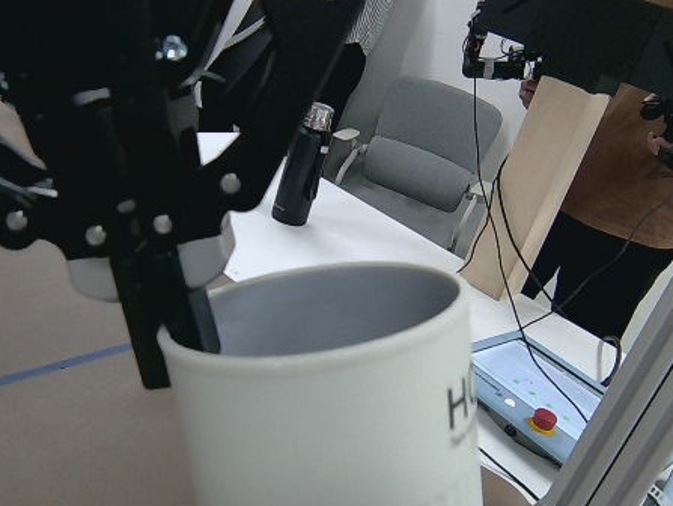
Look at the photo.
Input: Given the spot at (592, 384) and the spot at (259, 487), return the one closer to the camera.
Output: The spot at (259, 487).
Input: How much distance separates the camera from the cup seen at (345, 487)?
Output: Approximately 18.3 cm.
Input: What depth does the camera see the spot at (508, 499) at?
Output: Approximately 62.6 cm.
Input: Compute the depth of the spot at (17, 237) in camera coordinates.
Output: Approximately 19.9 cm.
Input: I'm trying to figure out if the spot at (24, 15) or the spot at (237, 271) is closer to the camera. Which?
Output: The spot at (24, 15).
